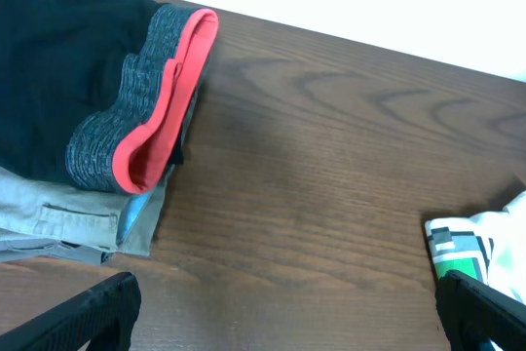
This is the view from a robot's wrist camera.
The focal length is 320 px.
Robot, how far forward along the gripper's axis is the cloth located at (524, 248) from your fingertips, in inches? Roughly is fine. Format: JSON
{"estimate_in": 8}
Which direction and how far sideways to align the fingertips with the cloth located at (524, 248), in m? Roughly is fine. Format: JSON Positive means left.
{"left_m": -0.27}
